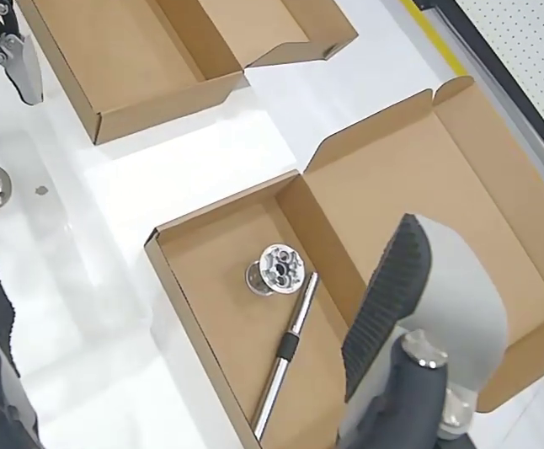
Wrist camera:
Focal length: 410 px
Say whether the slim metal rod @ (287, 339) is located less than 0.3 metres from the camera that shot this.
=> no
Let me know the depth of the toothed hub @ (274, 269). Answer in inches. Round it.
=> ~18 inches
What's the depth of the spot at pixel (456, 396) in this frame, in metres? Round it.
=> ~0.09 metres
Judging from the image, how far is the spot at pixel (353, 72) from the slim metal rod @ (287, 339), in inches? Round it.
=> ~44 inches
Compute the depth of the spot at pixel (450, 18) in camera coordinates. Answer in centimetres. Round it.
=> ~167 centimetres
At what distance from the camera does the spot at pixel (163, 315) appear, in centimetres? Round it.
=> ~45 centimetres
